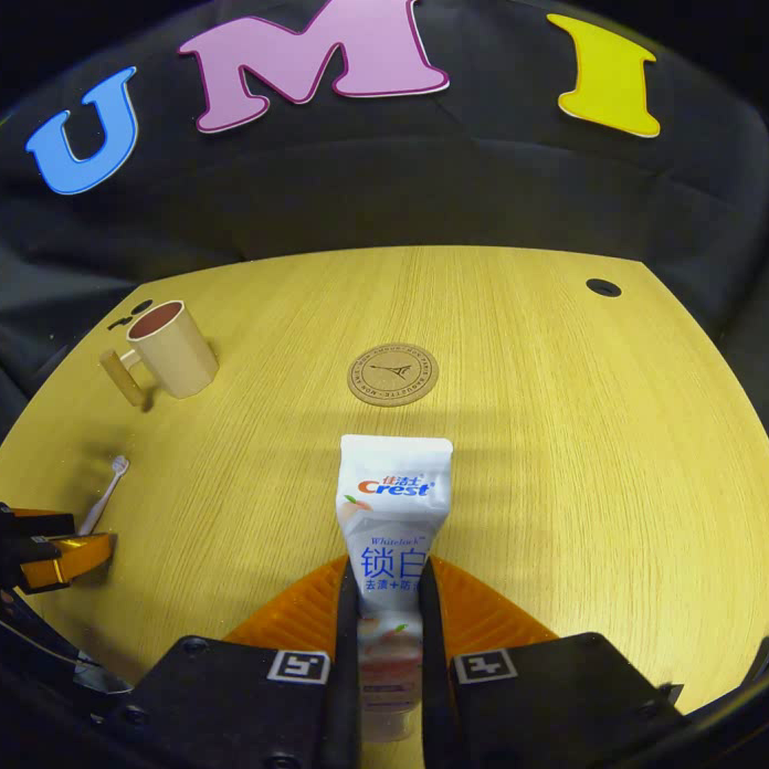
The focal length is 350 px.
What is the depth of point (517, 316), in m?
0.40
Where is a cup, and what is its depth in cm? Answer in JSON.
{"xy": [172, 350], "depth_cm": 33.4}
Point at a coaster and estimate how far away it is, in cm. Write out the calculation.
Location: (391, 376)
Opposite edges: (348, 375), (436, 375)
Span in pixels = 436 - 348 = 88 px
Physical span ≈ 9.1 cm
Depth = focal length × physical span / span in pixels = 350 × 9.1 / 88 = 36.2 cm
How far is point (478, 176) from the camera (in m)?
0.40
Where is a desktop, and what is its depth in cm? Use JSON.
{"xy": [615, 464], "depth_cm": 24.7}
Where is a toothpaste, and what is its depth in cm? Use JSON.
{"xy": [391, 519], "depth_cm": 12.4}
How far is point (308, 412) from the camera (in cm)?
34.1
